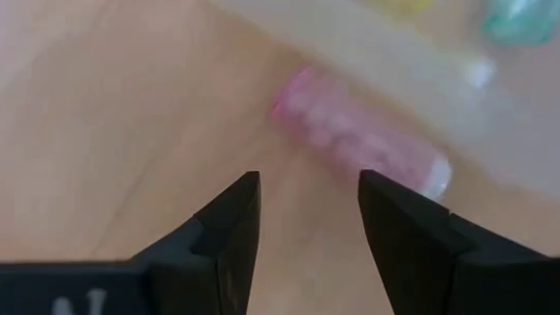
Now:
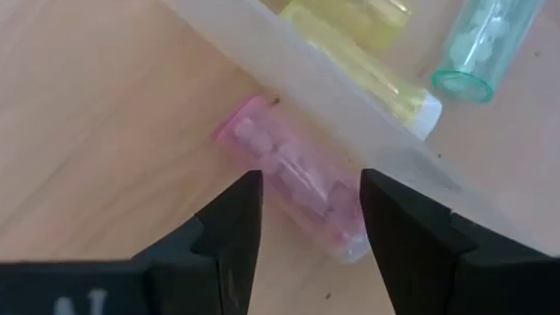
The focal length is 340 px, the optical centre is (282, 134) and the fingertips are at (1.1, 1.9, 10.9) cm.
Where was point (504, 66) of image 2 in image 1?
out of view
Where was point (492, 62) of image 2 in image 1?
out of view
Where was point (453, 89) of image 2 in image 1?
[506, 34]
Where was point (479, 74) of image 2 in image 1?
[534, 12]
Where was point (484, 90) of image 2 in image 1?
[540, 30]
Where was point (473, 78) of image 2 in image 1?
[528, 19]
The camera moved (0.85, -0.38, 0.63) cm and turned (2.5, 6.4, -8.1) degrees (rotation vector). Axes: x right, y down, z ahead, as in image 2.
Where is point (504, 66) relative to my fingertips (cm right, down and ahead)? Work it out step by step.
In image 1: out of view, so can't triangulate
Estimated depth ≈ 13.0 cm
Right of the camera = (x - centre x) × depth / focal length = (504 - 282) × 13.0 / 340 = 8.5 cm
Down from the camera = (y - centre y) × depth / focal length = (66 - 134) × 13.0 / 340 = -2.6 cm
Offset = (right, down, depth) - fingertips = (8.5, -2.6, 13.0) - (1.1, 1.9, 10.9) = (7.4, -4.5, 2.1) cm
Between the fingers? no
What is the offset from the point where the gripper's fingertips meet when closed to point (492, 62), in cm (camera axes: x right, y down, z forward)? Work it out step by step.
In image 1: out of view, so can't triangulate
Estimated depth ≈ 12.8 cm
Right of the camera = (x - centre x) × depth / focal length = (492 - 282) × 12.8 / 340 = 7.9 cm
Down from the camera = (y - centre y) × depth / focal length = (62 - 134) × 12.8 / 340 = -2.7 cm
Offset = (right, down, depth) - fingertips = (7.9, -2.7, 12.8) - (1.1, 1.9, 10.9) = (6.8, -4.6, 1.9) cm
Between the fingers? no
